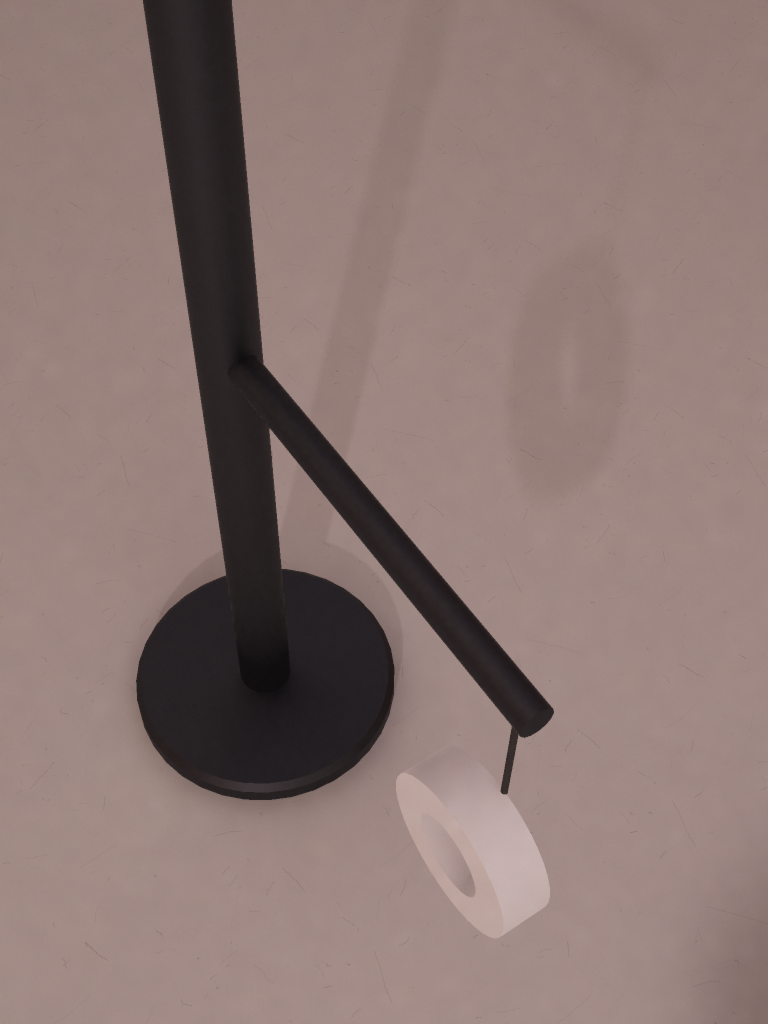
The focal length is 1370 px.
[request] How far into the scene is the surface at x=553, y=940, counting from the camera?
[reply] The surface at x=553, y=940 appears at a camera distance of 0.593 m.
[request] What is the depth value of the surface at x=213, y=775?
[reply] The surface at x=213, y=775 is at a depth of 0.624 m.
[request] Is the camera closer to the surface at x=348, y=18 than to the surface at x=229, y=574? Return a boolean.
[reply] false
[request] From where this photo was taken, how far away is the surface at x=344, y=659?
[reply] The surface at x=344, y=659 appears at a camera distance of 0.661 m.
[request] Depth check: is the surface at x=309, y=567 in front of the surface at x=277, y=383 from the camera's point of view? Return a boolean.
[reply] false
[request] Length of the straight line joining the surface at x=348, y=18 and the surface at x=213, y=775?
[reply] In the real scene, the surface at x=348, y=18 and the surface at x=213, y=775 are separated by 0.622 m, point to point.
